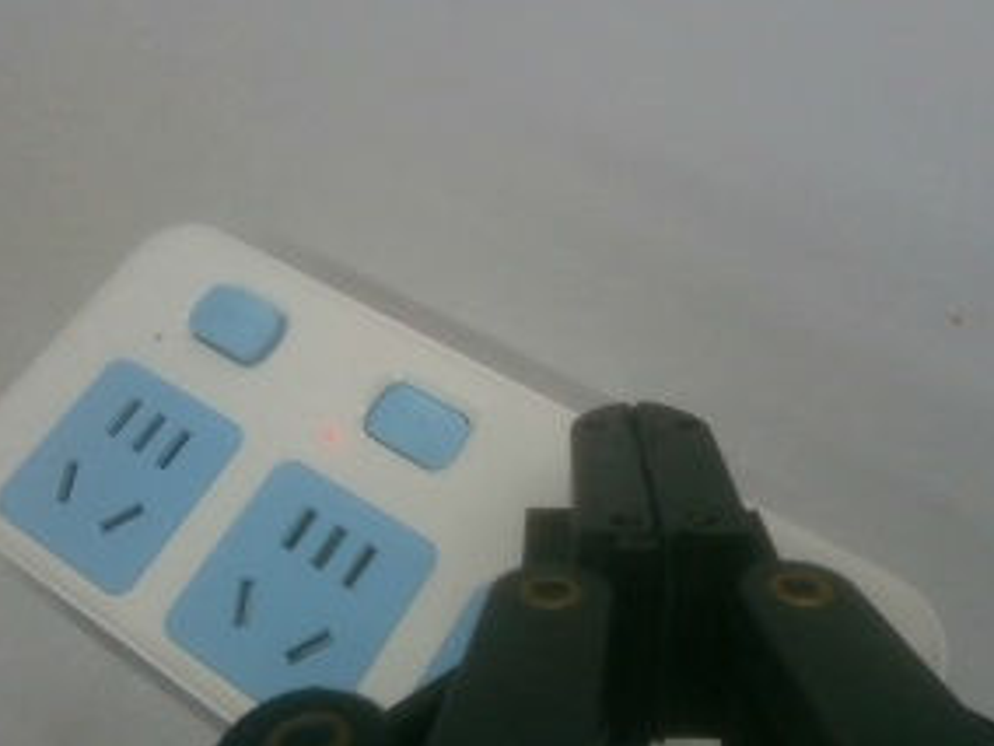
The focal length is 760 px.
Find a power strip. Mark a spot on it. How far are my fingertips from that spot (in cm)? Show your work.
Where the fingertips would meet: pixel (625, 457), depth ≈ 11.2 cm
Power strip: pixel (250, 467), depth ≈ 13.2 cm
Forward = object depth - fingertip depth = 13.2 - 11.2 = 2.0 cm
Right of the fingertips ≈ -6.3 cm
Down from the fingertips ≈ 0.3 cm
Distance = sqrt(forward^2 + right^2 + down^2) = sqrt(2.0^2 + (-6.3)^2 + 0.3^2) = 6.6 cm
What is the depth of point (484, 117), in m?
0.20
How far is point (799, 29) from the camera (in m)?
0.20
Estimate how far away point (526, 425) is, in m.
0.13
